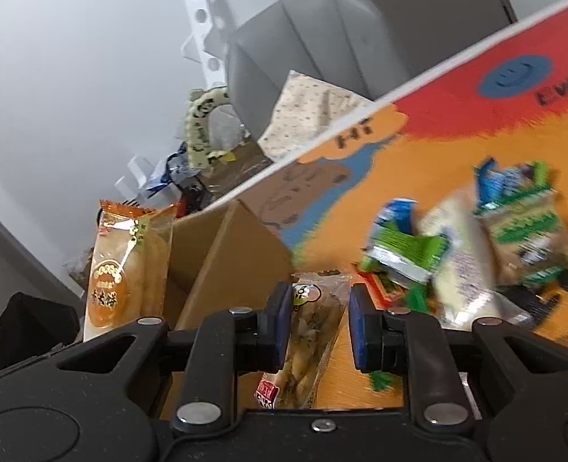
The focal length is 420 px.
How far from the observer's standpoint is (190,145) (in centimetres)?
179.0

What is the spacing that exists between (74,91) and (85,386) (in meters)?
2.372

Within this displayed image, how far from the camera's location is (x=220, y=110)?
175.7 centimetres

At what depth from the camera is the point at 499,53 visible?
17.95 inches

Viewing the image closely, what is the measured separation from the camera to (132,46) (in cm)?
186.7

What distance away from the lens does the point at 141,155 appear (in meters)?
2.235

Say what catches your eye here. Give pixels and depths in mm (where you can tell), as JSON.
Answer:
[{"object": "clear snack packet", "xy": [306, 339]}, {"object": "box", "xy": [227, 265], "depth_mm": 312}]

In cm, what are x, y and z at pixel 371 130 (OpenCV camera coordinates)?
(11.1, -12.8, 52.0)

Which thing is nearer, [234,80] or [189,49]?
[234,80]

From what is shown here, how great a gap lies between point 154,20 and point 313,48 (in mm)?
1156

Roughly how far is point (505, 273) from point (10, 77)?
2593 millimetres

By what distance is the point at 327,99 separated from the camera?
103.2cm

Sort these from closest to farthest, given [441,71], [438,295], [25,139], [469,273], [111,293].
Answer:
[111,293]
[469,273]
[438,295]
[441,71]
[25,139]

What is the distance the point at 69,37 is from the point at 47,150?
0.720m

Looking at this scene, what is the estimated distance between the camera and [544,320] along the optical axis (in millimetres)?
213

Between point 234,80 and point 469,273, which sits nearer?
point 469,273

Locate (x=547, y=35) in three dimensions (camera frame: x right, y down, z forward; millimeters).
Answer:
(330, -242, 413)

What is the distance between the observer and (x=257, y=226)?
34.9 cm
